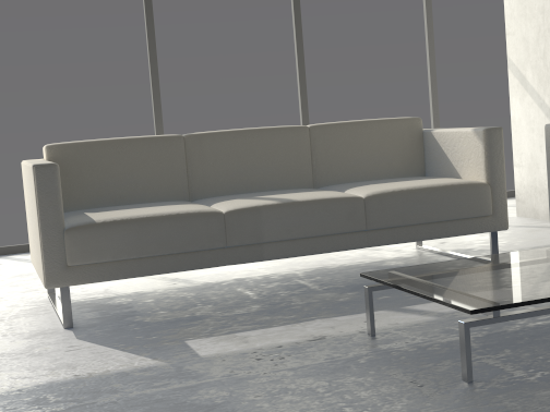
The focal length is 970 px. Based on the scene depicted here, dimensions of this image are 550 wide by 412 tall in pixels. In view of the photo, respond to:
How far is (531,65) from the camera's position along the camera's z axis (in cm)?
542

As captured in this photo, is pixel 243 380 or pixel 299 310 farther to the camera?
pixel 299 310

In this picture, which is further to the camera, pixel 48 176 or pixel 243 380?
pixel 48 176

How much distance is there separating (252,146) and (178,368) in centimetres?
166

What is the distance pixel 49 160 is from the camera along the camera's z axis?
4.06 metres

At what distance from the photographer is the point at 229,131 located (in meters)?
4.27

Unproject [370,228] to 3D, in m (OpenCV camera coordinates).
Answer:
(0.38, 0.09, 3.83)

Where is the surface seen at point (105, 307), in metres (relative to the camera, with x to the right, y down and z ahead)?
(-0.66, 0.40, 3.89)

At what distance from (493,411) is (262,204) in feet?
5.66

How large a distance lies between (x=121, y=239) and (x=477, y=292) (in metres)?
1.48

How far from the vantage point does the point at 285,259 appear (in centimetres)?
477

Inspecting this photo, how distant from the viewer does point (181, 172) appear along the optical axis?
4.21m

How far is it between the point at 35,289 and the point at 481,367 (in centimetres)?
258

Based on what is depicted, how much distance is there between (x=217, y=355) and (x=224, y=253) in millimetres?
803

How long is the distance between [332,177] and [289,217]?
0.74m

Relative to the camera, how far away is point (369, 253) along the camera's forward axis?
474 cm

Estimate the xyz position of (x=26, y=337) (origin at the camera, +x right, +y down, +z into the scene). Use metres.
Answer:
(-0.85, 0.45, 3.46)

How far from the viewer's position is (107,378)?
2776mm

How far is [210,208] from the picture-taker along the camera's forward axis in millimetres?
3689

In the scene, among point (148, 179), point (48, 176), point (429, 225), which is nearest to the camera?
point (48, 176)

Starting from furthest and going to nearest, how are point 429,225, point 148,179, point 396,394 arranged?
point 148,179, point 429,225, point 396,394

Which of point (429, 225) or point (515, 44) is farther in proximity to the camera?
point (515, 44)

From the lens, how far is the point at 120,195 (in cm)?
414
